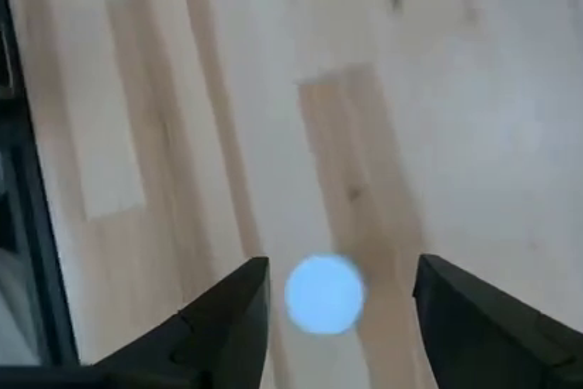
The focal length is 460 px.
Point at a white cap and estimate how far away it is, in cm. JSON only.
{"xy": [324, 293], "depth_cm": 15.6}
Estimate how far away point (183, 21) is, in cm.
23.7
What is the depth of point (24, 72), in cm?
25.2
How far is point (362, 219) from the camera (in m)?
0.216
